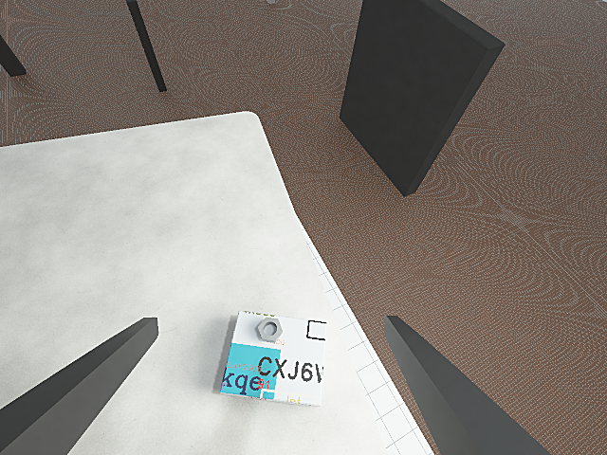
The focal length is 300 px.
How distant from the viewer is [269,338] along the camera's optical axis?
219mm

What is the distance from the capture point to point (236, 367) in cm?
21.5

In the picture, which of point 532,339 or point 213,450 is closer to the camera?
point 213,450

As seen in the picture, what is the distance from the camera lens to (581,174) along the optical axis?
1.607 meters

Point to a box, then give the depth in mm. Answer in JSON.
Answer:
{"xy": [277, 361], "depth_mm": 219}

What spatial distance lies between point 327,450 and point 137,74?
216.9 centimetres

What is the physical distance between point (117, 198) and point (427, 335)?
109.7 centimetres

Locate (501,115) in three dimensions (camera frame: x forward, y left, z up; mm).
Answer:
(1841, -1210, 688)

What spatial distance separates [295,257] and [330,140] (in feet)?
4.643

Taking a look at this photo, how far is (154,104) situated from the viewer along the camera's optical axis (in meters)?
1.667

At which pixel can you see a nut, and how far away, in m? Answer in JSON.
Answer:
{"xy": [268, 322], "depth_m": 0.228}

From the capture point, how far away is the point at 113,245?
0.287 metres

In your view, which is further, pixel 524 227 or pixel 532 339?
pixel 524 227

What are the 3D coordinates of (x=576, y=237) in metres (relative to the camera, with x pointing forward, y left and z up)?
(1.381, -1.252, -0.046)

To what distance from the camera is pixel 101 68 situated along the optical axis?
71.15 inches

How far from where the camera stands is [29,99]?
1620mm

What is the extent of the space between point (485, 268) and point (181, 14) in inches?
102.33

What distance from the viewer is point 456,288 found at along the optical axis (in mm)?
1202
